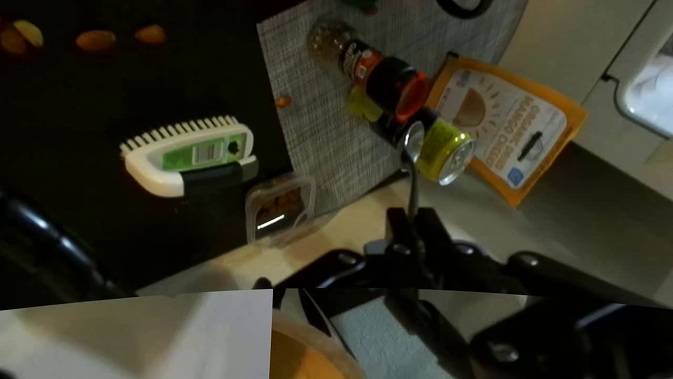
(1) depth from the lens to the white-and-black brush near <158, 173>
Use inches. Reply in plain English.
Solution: Approximately 11 inches.
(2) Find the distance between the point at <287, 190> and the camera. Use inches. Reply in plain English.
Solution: About 17 inches.
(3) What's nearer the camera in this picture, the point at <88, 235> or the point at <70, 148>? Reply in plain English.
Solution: Looks like the point at <70, 148>.
